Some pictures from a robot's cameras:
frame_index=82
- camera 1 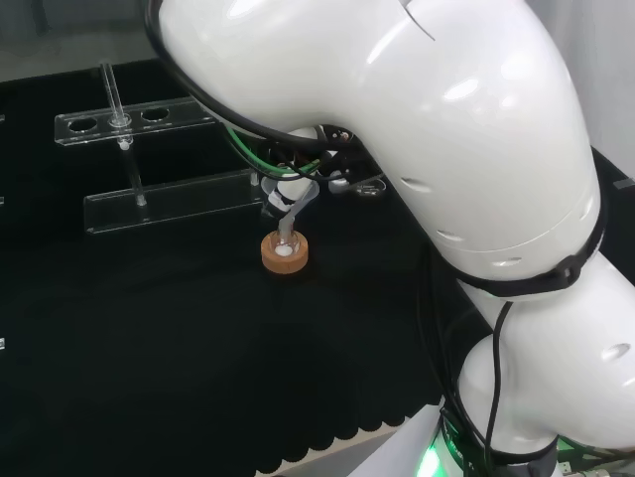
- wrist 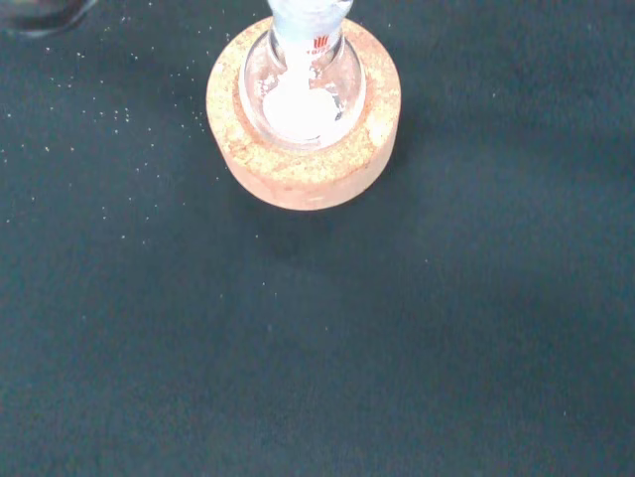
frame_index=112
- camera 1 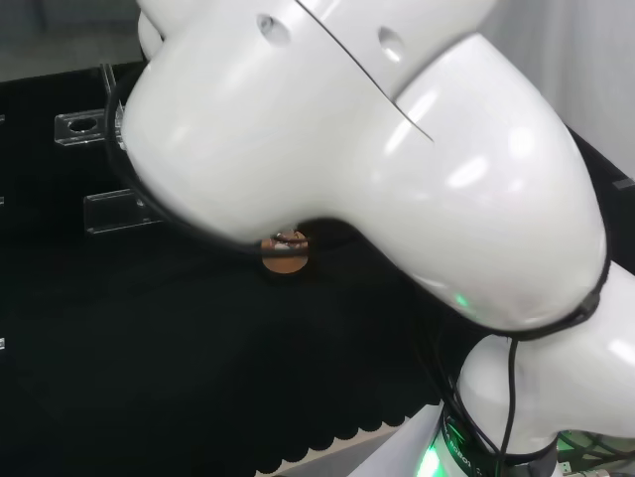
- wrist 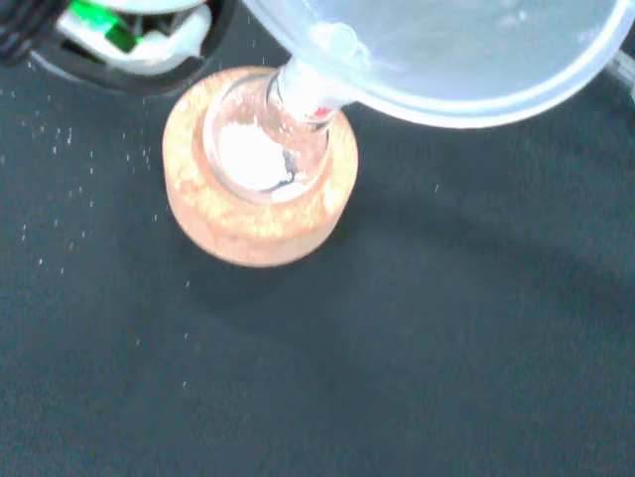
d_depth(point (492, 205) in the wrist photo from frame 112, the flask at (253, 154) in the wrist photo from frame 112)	6.2 centimetres
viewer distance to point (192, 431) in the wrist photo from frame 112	22.5 centimetres
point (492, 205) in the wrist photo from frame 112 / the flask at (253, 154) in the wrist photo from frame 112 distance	12.6 centimetres
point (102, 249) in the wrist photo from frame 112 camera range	24.6 centimetres
